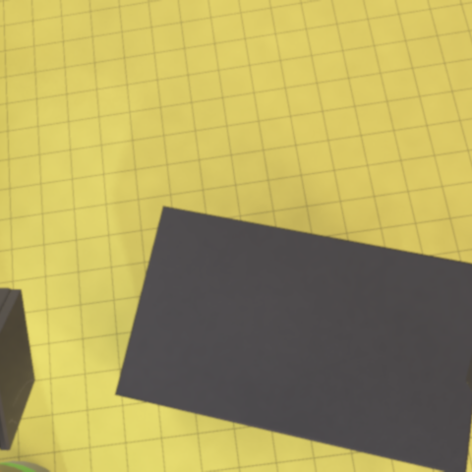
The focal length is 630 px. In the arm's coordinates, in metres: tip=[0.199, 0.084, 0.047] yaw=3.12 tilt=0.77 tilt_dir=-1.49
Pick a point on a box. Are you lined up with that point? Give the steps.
Box: pixel (308, 337)
Where the gripper would land if lowered straight down: (257, 364)
Offset right in the image ~ 0.016 m
Offset up in the image ~ 0.008 m
Image right, in the arm's axes = (cos(yaw), sin(yaw)) = (cos(3.12), sin(3.12)) = (-1.000, 0.022)
Image up, in the arm's axes = (-sin(yaw), cos(yaw)) = (-0.022, -1.000)
Move = offset right * image right + offset up * image up = 0.016 * (-1.000, 0.022) + 0.008 * (-0.022, -1.000) = (-0.016, -0.008) m
Goal = tip + move = (0.199, 0.084) + (-0.016, -0.008) = (0.183, 0.076) m
Distance to move = sqrt((-0.016)**2 + (-0.008)**2) = 0.018 m
Lined up (within 0.02 m)? 0.018 < 0.02, so yes
